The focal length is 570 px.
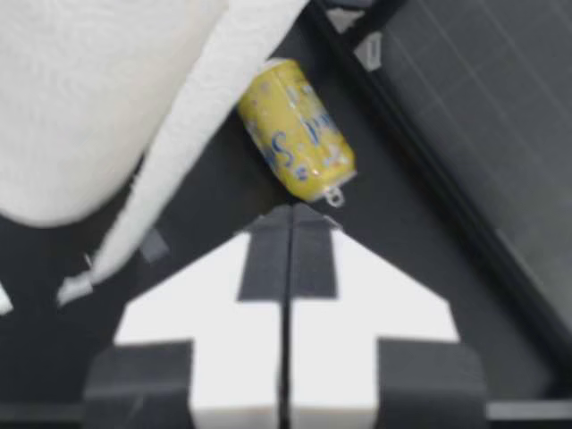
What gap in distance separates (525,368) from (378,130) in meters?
0.283

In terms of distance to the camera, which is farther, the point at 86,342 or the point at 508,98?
the point at 508,98

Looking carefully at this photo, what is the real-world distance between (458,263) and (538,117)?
0.161 m

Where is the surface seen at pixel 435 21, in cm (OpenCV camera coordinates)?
(15.3, -20.2, 57.0)

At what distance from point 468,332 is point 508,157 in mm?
188

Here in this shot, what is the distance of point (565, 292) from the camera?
62.4 cm

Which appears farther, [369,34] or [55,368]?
[369,34]

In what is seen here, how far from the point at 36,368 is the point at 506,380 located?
41.6 centimetres

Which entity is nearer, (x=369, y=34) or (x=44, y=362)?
(x=44, y=362)

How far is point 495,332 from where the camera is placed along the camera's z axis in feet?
1.849

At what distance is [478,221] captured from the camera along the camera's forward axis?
0.610 m

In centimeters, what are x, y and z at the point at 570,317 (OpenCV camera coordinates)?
(31.1, 10.3, 61.5)

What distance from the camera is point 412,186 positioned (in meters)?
0.597

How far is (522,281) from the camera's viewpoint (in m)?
0.603

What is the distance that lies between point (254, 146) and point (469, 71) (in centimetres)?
23.7

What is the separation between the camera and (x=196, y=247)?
1.456ft

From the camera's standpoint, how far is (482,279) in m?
0.588

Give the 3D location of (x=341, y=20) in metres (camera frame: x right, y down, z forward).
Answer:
(0.064, -0.221, 0.621)

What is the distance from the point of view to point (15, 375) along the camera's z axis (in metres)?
0.348

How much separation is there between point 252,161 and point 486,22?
10.20 inches

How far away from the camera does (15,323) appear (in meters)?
0.360
